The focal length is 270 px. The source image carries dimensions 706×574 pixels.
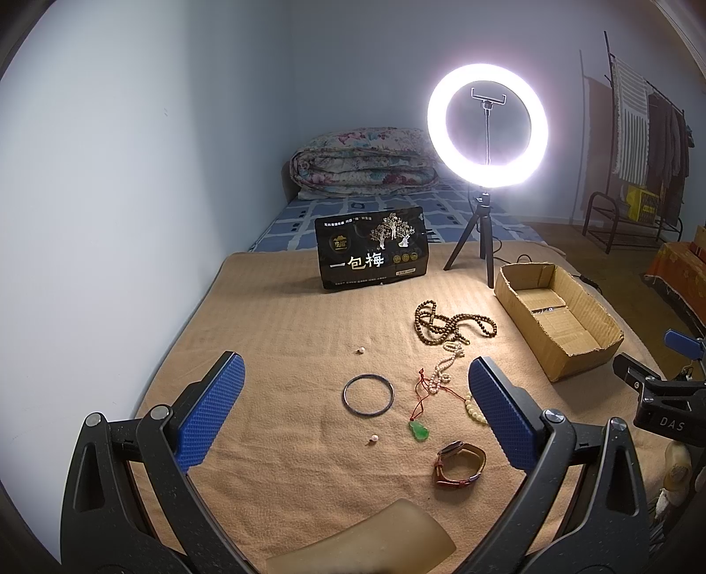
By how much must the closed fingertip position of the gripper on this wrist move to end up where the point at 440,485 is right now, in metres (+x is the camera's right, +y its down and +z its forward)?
(0.097, 0.195, 0.094)

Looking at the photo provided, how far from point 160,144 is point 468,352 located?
0.691m

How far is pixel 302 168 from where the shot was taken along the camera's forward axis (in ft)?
3.884

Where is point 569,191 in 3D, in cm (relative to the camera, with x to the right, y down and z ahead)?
(178.1, -71.2, 162.6)

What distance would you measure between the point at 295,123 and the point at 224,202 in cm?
100.0

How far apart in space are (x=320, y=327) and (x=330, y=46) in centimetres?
170.7

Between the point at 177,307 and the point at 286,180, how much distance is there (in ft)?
3.145

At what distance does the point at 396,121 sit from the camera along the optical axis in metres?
1.483

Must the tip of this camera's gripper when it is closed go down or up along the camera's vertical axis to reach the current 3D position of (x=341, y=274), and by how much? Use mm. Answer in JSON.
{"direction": "up", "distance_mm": 41}

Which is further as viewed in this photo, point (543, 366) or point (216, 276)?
point (216, 276)

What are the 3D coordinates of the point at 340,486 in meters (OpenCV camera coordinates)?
(-0.014, 0.234, 0.238)

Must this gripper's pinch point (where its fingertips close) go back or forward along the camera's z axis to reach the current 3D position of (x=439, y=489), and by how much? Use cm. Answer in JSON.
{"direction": "forward", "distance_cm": 9.1}

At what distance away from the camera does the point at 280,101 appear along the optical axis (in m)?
1.111

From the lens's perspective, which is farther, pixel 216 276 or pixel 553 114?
pixel 553 114

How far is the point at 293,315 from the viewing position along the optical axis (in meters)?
0.507

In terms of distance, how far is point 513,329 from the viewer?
1.388 feet

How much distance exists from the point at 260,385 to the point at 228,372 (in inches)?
12.39

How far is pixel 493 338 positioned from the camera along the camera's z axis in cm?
41.4

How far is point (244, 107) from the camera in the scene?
74.9 cm

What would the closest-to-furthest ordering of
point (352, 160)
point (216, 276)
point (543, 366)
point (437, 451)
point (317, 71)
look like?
point (437, 451)
point (543, 366)
point (216, 276)
point (352, 160)
point (317, 71)

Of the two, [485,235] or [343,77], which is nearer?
[485,235]

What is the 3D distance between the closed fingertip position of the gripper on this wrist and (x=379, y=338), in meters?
0.324

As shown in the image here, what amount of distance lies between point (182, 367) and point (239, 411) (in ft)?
0.511

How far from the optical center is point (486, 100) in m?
0.388

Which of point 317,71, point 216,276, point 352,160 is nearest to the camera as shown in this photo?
point 216,276

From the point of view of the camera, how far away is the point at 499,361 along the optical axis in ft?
1.202

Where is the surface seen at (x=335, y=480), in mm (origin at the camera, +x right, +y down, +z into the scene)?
(-21, 230, 245)
